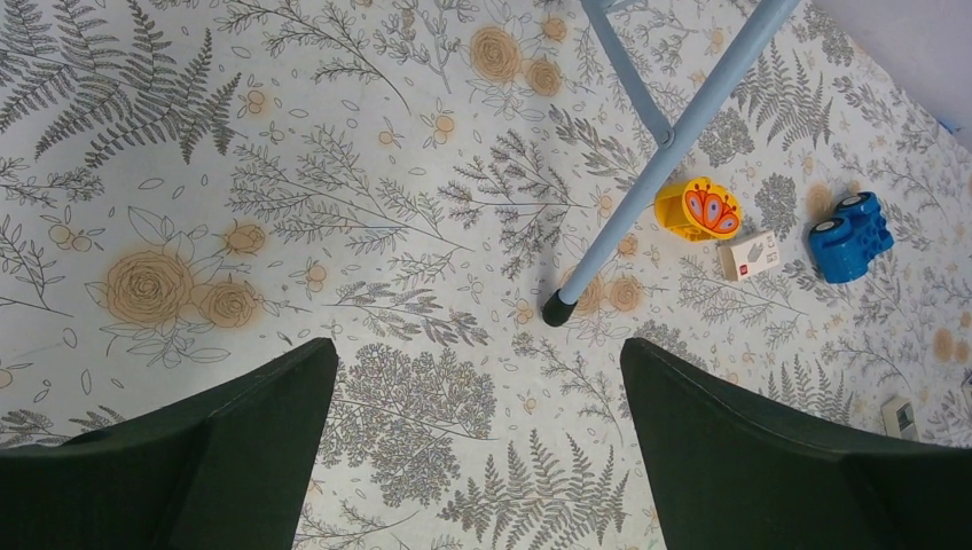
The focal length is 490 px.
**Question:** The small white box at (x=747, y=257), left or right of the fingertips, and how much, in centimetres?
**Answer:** right: 22.6 centimetres

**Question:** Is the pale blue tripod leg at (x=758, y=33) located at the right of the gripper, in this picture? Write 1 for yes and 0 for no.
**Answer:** 1

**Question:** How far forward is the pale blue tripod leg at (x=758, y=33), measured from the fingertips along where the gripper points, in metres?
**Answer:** roughly 0.133 metres

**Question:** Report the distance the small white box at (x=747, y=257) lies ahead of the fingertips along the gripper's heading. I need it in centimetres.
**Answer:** roughly 20.6 centimetres

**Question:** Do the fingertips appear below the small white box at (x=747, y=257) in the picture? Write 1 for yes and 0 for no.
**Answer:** 1

